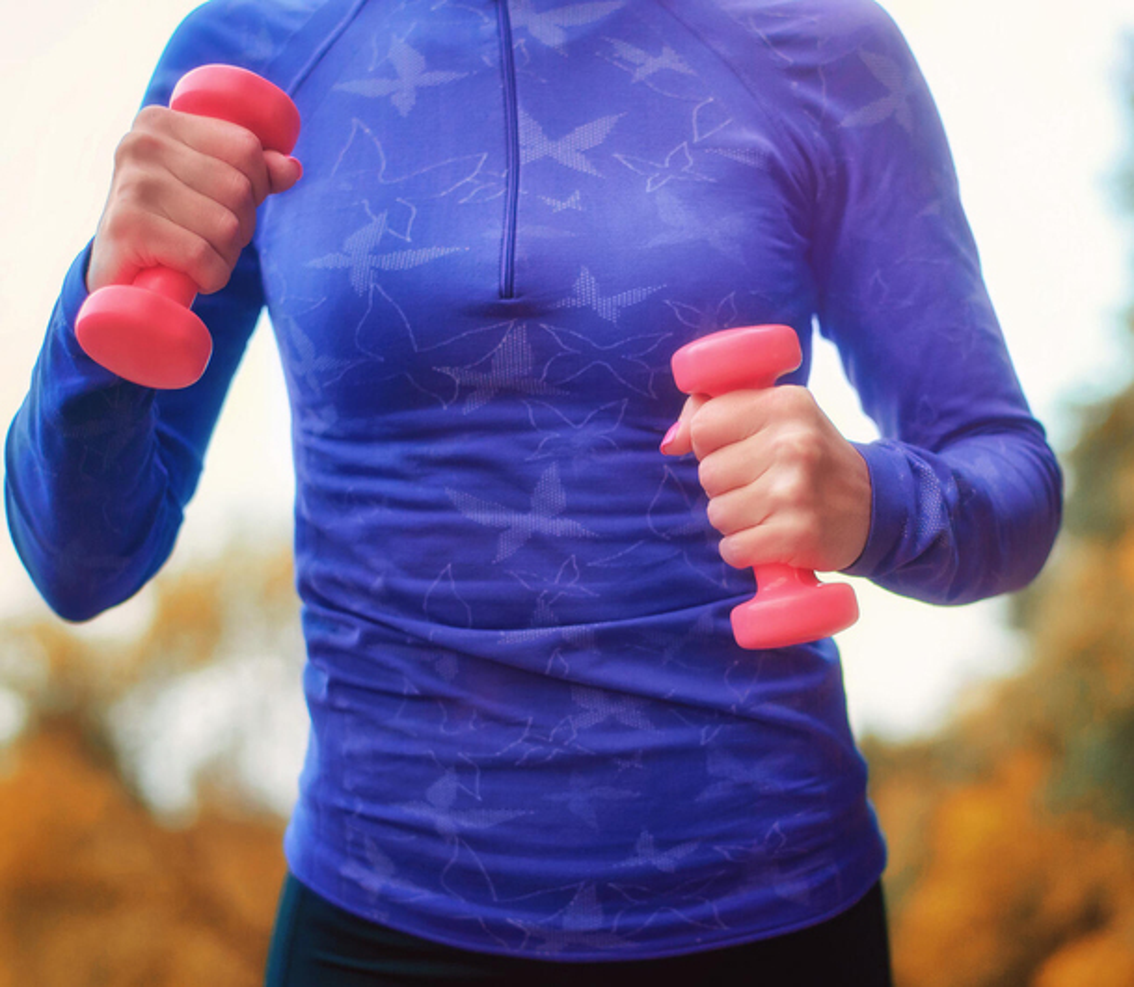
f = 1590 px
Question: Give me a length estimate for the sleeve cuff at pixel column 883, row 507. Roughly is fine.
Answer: around 7cm

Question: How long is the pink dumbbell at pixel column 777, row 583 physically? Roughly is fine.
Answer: around 16cm

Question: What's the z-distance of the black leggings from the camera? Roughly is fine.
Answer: around 90cm

